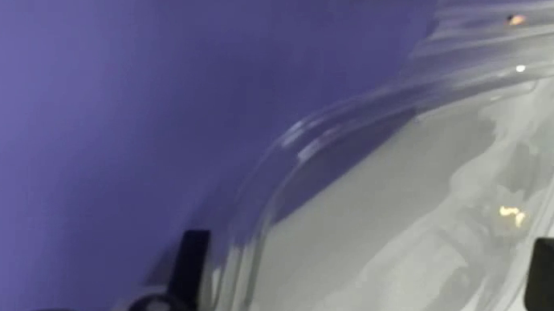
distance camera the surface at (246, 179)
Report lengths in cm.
17.7 cm
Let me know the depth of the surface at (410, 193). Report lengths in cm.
22.4 cm
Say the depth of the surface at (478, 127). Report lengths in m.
0.239 m
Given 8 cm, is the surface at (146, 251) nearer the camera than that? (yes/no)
no
